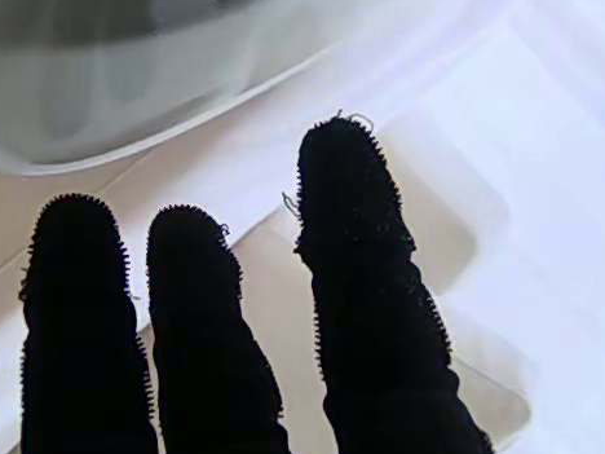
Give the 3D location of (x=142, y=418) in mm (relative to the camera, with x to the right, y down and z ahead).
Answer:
(-23, 27, 100)

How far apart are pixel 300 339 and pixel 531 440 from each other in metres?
0.182

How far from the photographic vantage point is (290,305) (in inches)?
18.02

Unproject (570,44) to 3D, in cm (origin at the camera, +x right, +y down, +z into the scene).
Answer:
(25.2, -17.5, 69.1)

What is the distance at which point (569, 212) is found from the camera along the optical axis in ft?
1.971

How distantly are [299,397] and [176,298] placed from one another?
0.338 metres

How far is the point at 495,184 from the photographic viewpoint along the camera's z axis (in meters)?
0.576

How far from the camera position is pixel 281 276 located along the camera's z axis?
46.2 cm

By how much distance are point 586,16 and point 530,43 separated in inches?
3.76

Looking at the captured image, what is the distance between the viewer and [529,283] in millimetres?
553

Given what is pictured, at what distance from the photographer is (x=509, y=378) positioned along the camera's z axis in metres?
0.508

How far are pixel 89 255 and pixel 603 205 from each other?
1.909 feet

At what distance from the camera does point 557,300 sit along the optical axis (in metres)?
0.558

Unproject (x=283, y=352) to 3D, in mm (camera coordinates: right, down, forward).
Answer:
(-13, 77, 446)

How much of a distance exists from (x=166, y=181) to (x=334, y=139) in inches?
13.10

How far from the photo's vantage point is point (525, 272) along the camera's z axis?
0.555 meters

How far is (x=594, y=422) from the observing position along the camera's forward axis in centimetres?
53.3
